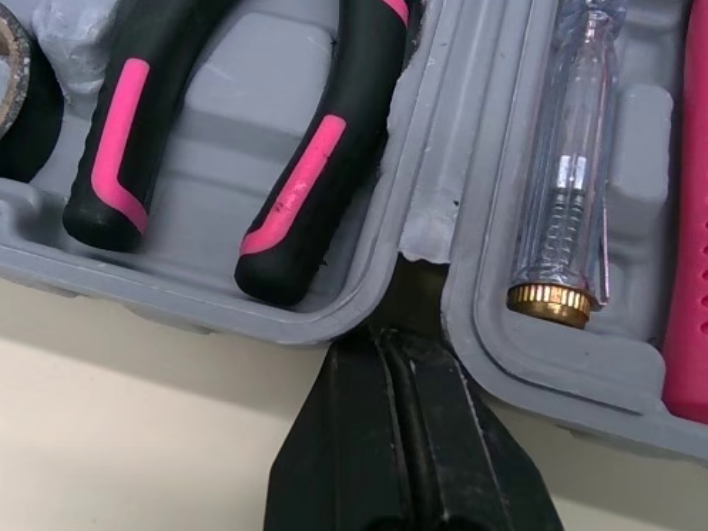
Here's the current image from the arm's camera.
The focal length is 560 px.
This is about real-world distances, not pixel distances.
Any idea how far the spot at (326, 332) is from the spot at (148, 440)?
44 mm.
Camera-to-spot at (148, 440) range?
98 mm.
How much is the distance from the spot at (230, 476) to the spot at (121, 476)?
19 mm.
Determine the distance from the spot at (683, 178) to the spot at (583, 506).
59 mm.
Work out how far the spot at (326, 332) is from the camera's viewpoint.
79 mm.
